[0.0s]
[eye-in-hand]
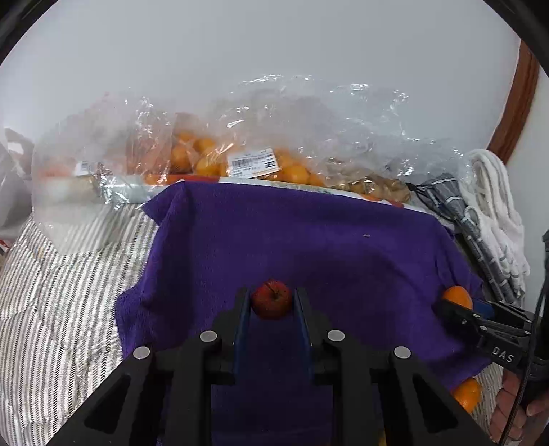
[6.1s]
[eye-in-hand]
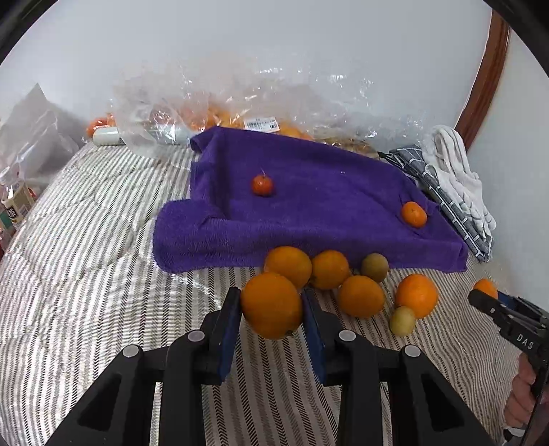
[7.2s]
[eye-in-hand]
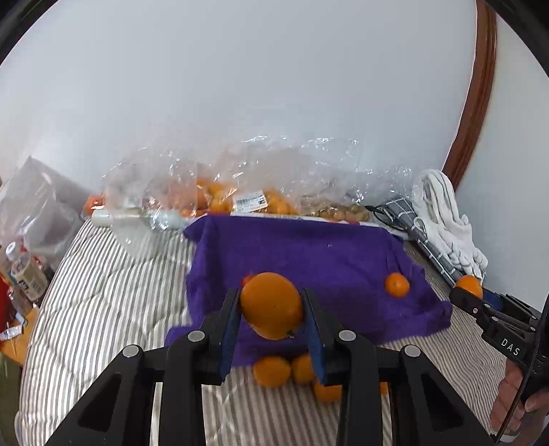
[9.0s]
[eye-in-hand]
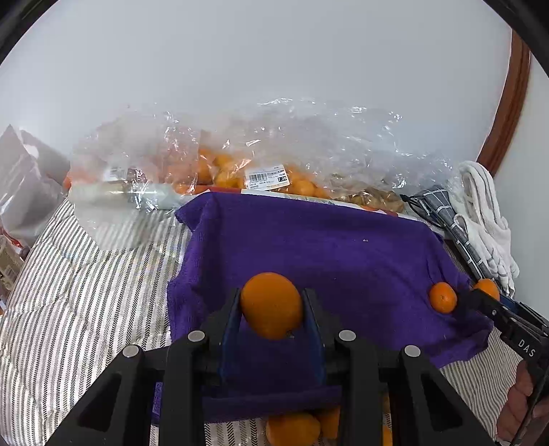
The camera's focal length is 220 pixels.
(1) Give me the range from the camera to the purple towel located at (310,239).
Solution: 25.5 centimeters
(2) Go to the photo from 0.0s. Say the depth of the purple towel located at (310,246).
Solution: 20.8 centimeters
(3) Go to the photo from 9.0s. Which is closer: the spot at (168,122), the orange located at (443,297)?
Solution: The orange located at (443,297)
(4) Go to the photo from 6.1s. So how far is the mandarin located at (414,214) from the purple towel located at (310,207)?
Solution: 15.3 centimeters
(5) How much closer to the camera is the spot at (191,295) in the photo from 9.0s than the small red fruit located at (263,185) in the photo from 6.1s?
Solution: 9.5 centimeters
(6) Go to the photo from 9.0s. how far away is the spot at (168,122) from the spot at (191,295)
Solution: 24.0 centimeters
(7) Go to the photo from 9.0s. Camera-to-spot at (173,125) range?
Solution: 25.8 centimeters
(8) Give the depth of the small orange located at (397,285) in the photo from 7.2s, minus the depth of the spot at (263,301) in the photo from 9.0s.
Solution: 17.7 centimeters
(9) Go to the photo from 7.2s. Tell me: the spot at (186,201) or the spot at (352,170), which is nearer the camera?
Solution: The spot at (186,201)
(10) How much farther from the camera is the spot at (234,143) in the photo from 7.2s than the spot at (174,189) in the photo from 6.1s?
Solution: 18.5 centimeters
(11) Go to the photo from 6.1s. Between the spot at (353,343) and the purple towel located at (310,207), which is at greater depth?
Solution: The purple towel located at (310,207)
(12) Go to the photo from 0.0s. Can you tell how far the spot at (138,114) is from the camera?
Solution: 20.8 centimeters
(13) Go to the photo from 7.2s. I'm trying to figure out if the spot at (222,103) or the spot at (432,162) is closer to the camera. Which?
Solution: The spot at (222,103)
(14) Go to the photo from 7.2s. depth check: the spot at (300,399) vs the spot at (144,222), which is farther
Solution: The spot at (144,222)
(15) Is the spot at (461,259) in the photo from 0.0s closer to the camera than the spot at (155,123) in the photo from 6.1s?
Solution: Yes
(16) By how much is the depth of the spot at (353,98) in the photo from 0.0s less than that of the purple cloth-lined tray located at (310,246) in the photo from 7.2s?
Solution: 9.6 centimeters
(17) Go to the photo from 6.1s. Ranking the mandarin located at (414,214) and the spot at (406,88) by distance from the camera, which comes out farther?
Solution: The spot at (406,88)
